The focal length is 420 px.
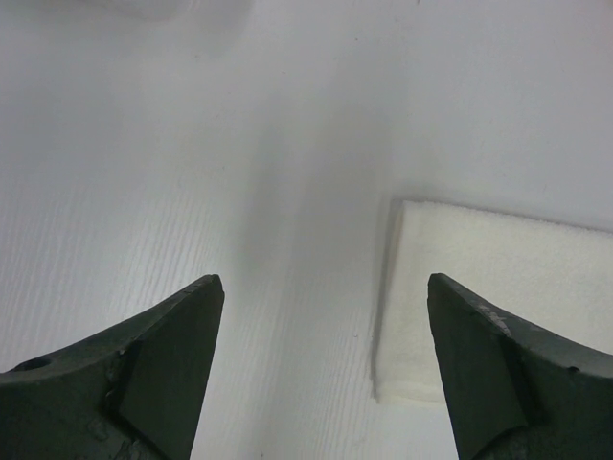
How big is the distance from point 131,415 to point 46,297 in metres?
0.245

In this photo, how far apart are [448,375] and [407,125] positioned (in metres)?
0.235

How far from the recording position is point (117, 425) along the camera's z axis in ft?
0.250

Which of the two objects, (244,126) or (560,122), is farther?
(560,122)

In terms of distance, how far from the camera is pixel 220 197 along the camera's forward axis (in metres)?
0.299

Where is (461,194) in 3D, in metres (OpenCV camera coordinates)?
(0.123, -0.029, 0.322)

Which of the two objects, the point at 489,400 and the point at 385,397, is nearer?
the point at 489,400

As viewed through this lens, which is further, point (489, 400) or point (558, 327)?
point (558, 327)

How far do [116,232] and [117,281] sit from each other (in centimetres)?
3.3

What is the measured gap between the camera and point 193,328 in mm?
118

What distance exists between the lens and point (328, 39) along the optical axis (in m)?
0.311

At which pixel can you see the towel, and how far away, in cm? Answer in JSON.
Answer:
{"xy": [568, 287], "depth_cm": 33.1}

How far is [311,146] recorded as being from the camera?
0.308 meters

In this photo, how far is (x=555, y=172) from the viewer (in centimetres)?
33.4

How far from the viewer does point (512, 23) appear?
331 millimetres

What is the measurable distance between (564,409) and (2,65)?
355mm

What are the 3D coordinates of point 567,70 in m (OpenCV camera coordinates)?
(0.221, -0.135, 0.337)

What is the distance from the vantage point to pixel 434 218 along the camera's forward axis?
318 mm
